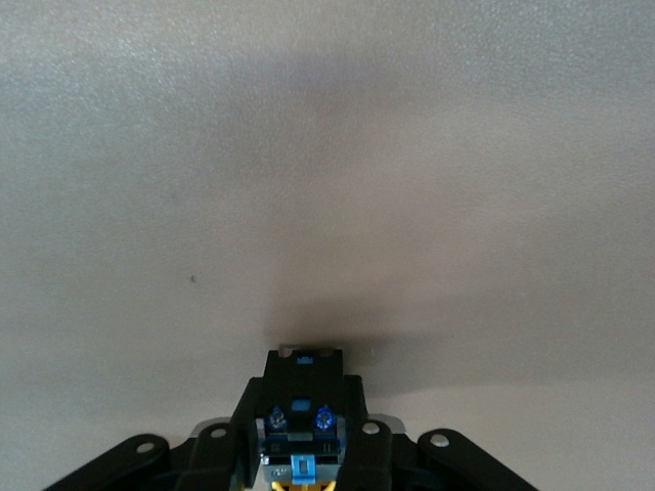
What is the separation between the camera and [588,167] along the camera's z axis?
0.117 meters

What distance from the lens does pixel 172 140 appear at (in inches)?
4.81

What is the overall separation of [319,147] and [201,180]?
0.040 m

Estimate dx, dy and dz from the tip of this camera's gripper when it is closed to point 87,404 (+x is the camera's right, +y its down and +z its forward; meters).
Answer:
(-0.101, 0.009, 0.016)

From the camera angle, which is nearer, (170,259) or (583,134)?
(583,134)

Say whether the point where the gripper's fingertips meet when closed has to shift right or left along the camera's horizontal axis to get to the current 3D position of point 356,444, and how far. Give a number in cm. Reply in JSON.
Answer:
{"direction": "right", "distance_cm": 1.7}

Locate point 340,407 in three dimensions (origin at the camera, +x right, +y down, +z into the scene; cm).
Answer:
(0.3, 5.1, 12.8)

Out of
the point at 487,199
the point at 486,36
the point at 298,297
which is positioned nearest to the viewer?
the point at 486,36

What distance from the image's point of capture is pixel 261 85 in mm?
113

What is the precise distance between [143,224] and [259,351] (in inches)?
2.56

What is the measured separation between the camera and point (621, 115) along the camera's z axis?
110mm

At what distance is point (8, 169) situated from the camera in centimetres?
13.0

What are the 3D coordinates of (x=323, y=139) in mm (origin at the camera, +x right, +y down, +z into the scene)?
(-2, -33, 119)

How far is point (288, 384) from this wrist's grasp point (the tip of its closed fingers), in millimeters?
32

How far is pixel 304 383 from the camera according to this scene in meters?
0.137

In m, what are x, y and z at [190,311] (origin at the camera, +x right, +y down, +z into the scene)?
(-0.054, 0.024, 0.152)

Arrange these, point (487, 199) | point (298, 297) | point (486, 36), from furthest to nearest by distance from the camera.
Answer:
point (298, 297), point (487, 199), point (486, 36)

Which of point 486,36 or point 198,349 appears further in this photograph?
point 198,349

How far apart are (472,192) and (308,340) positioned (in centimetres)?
8.1

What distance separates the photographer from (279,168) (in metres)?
0.124

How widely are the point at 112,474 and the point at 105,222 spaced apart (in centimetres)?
8.0

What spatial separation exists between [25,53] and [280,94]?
0.075m

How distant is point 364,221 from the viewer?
0.130 metres

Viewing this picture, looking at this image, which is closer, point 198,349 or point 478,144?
point 478,144

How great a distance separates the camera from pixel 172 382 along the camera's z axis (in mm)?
170

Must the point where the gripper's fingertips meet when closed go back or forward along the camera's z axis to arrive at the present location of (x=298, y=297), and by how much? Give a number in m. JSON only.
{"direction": "back", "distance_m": 0.019}

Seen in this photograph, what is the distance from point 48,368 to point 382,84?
0.589 feet
